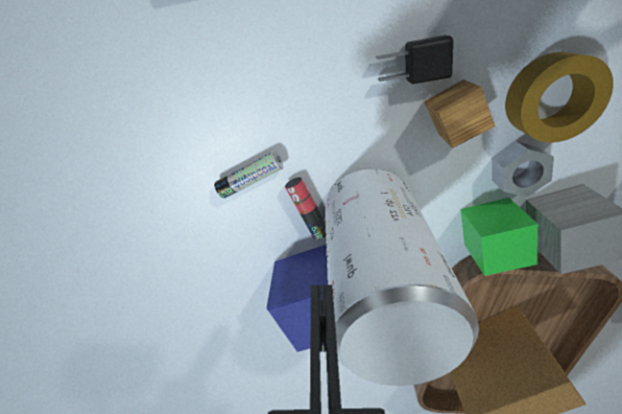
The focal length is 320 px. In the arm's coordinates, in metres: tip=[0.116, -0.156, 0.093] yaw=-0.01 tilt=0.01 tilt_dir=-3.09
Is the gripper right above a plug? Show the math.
Plug: at (424, 59)
Going straight down, the gripper lands at: (319, 180)
Error right in the image ~ 0.061 m
Error up in the image ~ 0.085 m
Image right, in the arm's axes = (cos(yaw), sin(yaw)) = (cos(-0.01), sin(-0.01)) = (1.000, -0.010)
Image up, in the arm's axes = (-sin(yaw), cos(yaw)) = (0.010, 1.000)
Move = error right * image right + error up * image up = 0.061 * (1.000, -0.010) + 0.085 * (0.010, 1.000) = (0.062, 0.084) m
Goal = tip + move = (0.116, -0.156) + (0.062, 0.084) = (0.178, -0.072) m
Distance to move = sqrt(0.062**2 + 0.084**2) = 0.104 m
Lined up (within 0.02 m)? 0.104 >= 0.02, so no
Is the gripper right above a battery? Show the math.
Battery: at (306, 207)
Going straight down, the gripper lands at: (319, 180)
Error right in the image ~ -0.010 m
Error up in the image ~ -0.014 m
Image right, in the arm's axes = (cos(yaw), sin(yaw)) = (cos(-0.01), sin(-0.01)) = (1.000, -0.010)
Image up, in the arm's axes = (-sin(yaw), cos(yaw)) = (0.010, 1.000)
Move = error right * image right + error up * image up = -0.010 * (1.000, -0.010) + (-0.014) * (0.010, 1.000) = (-0.010, -0.014) m
Goal = tip + move = (0.116, -0.156) + (-0.010, -0.014) = (0.106, -0.170) m
Distance to move = sqrt((-0.010)**2 + (-0.014)**2) = 0.017 m
Lined up (within 0.02 m)? 0.017 < 0.02, so yes
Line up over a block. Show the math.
Block: at (297, 293)
Going straight down, the gripper lands at: (319, 180)
Error right in the image ~ -0.017 m
Error up in the image ~ -0.067 m
Image right, in the arm's axes = (cos(yaw), sin(yaw)) = (cos(-0.01), sin(-0.01)) = (1.000, -0.010)
Image up, in the arm's axes = (-sin(yaw), cos(yaw)) = (0.010, 1.000)
Move = error right * image right + error up * image up = -0.017 * (1.000, -0.010) + (-0.067) * (0.010, 1.000) = (-0.018, -0.067) m
Goal = tip + move = (0.116, -0.156) + (-0.018, -0.067) = (0.098, -0.223) m
Distance to move = sqrt((-0.018)**2 + (-0.067)**2) = 0.069 m
Lined up before the move (within 0.02 m)? 0.069 >= 0.02, so no
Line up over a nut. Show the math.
Nut: at (529, 175)
Going straight down, the gripper lands at: (319, 180)
Error right in the image ~ 0.149 m
Error up in the image ~ 0.005 m
Image right, in the arm's axes = (cos(yaw), sin(yaw)) = (cos(-0.01), sin(-0.01)) = (1.000, -0.010)
Image up, in the arm's axes = (-sin(yaw), cos(yaw)) = (0.010, 1.000)
Move = error right * image right + error up * image up = 0.149 * (1.000, -0.010) + 0.005 * (0.010, 1.000) = (0.149, 0.004) m
Goal = tip + move = (0.116, -0.156) + (0.149, 0.004) = (0.265, -0.152) m
Distance to move = sqrt(0.149**2 + 0.004**2) = 0.149 m
Lined up before the move (within 0.02 m)? 0.149 >= 0.02, so no
